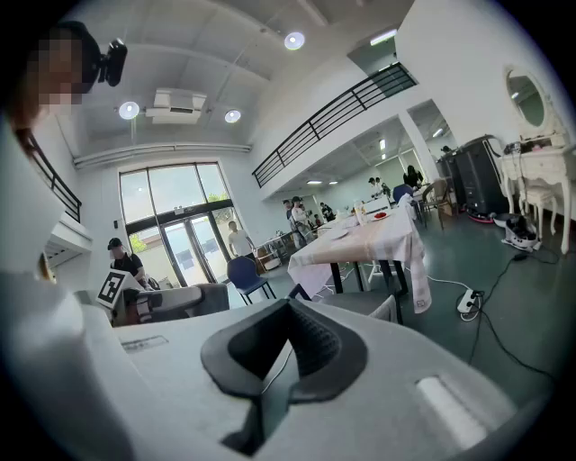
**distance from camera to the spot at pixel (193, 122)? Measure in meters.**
3.138

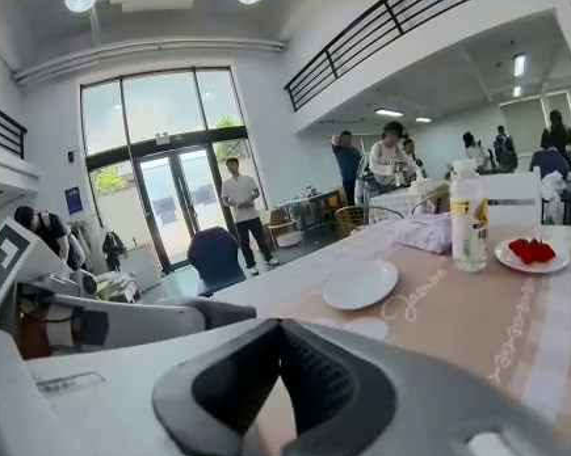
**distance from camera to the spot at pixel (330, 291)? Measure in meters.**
0.344

